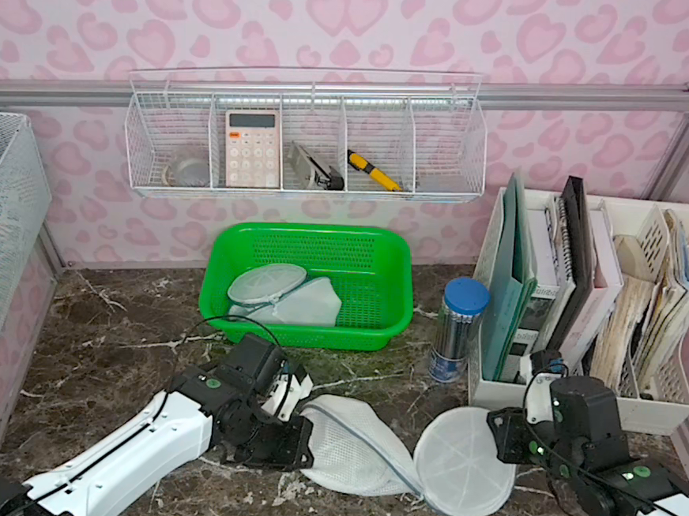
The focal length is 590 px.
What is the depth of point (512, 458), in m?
0.750
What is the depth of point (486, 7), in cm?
88.8
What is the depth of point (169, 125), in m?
0.990
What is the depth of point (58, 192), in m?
1.138
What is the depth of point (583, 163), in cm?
109.7
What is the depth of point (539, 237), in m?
0.927
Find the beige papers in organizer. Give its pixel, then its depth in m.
(653, 278), 0.930 m
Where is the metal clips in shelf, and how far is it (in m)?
(311, 173), 0.909 m
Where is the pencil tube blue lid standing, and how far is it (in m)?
(468, 298), 0.902 m
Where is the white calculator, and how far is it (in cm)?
(253, 161), 96.4 cm
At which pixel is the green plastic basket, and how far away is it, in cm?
(337, 284), 119.9 cm
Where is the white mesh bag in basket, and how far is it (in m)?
(272, 293), 1.082 m
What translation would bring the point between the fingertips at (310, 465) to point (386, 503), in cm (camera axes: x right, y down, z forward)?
11.7, 8.0, 7.9
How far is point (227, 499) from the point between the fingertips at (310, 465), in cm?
17.4
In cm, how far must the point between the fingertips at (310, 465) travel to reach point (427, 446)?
19.3
